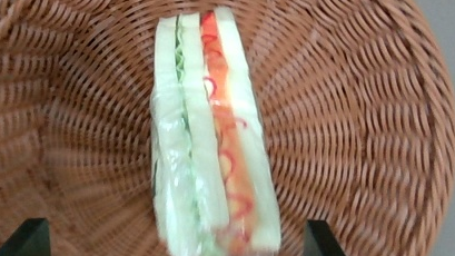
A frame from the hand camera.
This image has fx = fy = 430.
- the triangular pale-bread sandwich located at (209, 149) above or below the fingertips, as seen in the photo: above
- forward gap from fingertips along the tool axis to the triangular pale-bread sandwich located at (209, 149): 4 cm
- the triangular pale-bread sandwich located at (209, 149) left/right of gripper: right
